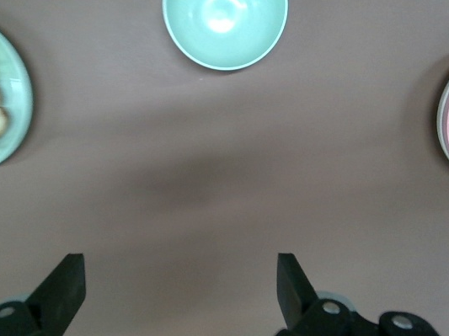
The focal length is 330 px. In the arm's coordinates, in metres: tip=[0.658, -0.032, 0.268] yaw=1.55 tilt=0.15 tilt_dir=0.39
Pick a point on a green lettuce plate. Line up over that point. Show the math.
Green lettuce plate: at (18, 100)
Where the gripper would land: (181, 139)
Gap right in the image ≈ -0.195 m
Gap up in the image ≈ 0.057 m
Image right, in the arm's axes = (cos(yaw), sin(yaw)) = (cos(1.55), sin(1.55)) = (0.021, 1.000)
Image up, in the arm's axes = (-sin(yaw), cos(yaw)) = (-1.000, 0.021)
Move = gap right * image right + gap up * image up = -0.195 * (0.021, 1.000) + 0.057 * (-1.000, 0.021) = (-0.061, -0.194) m
Goal = tip + move = (0.658, -0.032) + (-0.061, -0.194) = (0.597, -0.226) m
Distance to move = sqrt((-0.061)^2 + (-0.194)^2) = 0.203 m
Lined up to begin with (within 0.02 m)? 0.203 >= 0.02, so no
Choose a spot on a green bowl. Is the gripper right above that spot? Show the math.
Green bowl: at (225, 3)
Where the gripper would land: (181, 139)
Gap right in the image ≈ 0.057 m
Gap up in the image ≈ 0.165 m
Image right, in the arm's axes = (cos(yaw), sin(yaw)) = (cos(1.55), sin(1.55)) = (0.021, 1.000)
Image up, in the arm's axes = (-sin(yaw), cos(yaw)) = (-1.000, 0.021)
Move = gap right * image right + gap up * image up = 0.057 * (0.021, 1.000) + 0.165 * (-1.000, 0.021) = (-0.164, 0.060) m
Goal = tip + move = (0.658, -0.032) + (-0.164, 0.060) = (0.494, 0.028) m
Distance to move = sqrt((-0.164)^2 + 0.060^2) = 0.175 m
Lined up (within 0.02 m)? 0.175 >= 0.02, so no
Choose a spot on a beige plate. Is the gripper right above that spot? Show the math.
Beige plate: at (440, 113)
Where the gripper would land: (181, 139)
Gap right in the image ≈ 0.341 m
Gap up in the image ≈ 0.027 m
Image right, in the arm's axes = (cos(yaw), sin(yaw)) = (cos(1.55), sin(1.55)) = (0.021, 1.000)
Image up, in the arm's axes = (-sin(yaw), cos(yaw)) = (-1.000, 0.021)
Move = gap right * image right + gap up * image up = 0.341 * (0.021, 1.000) + 0.027 * (-1.000, 0.021) = (-0.020, 0.342) m
Goal = tip + move = (0.658, -0.032) + (-0.020, 0.342) = (0.638, 0.310) m
Distance to move = sqrt((-0.020)^2 + 0.342^2) = 0.343 m
Lined up (within 0.02 m)? 0.343 >= 0.02, so no
